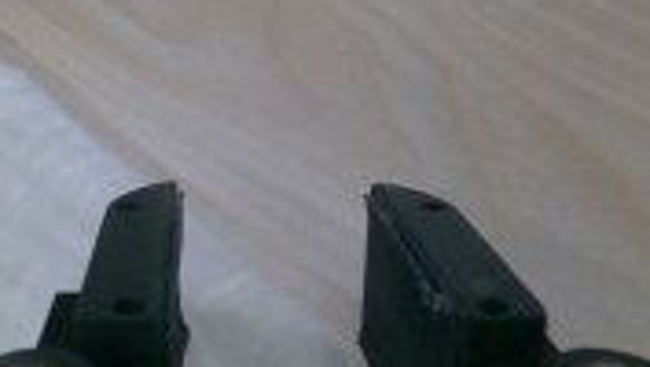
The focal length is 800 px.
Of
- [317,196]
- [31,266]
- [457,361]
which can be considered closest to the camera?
[457,361]

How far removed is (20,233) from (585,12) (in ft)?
0.36

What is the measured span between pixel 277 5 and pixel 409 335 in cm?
9.3

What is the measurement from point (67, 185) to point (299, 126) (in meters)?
0.04

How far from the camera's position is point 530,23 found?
0.16m

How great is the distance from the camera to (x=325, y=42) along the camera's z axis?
0.511 ft

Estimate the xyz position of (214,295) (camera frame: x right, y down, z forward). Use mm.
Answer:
(-16, 16, 110)

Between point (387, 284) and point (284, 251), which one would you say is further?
point (284, 251)

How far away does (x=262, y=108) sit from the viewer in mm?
149

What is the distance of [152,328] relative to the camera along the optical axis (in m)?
0.07

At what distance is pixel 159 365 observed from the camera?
0.07 m

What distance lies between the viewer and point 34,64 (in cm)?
15.6

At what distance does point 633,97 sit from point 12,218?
0.352 feet

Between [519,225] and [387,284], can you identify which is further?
[519,225]

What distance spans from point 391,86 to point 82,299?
3.54 inches

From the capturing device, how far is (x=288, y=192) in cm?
13.9

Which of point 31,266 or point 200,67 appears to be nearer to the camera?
point 31,266

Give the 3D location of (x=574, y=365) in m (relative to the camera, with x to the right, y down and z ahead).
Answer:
(0.021, 0.016, 0.072)

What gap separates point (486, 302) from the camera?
0.08 metres

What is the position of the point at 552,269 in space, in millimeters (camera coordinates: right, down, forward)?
(35, 14, 131)

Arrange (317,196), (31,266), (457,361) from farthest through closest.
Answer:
(317,196) > (31,266) > (457,361)

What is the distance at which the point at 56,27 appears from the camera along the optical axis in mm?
161

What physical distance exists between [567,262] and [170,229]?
0.07m
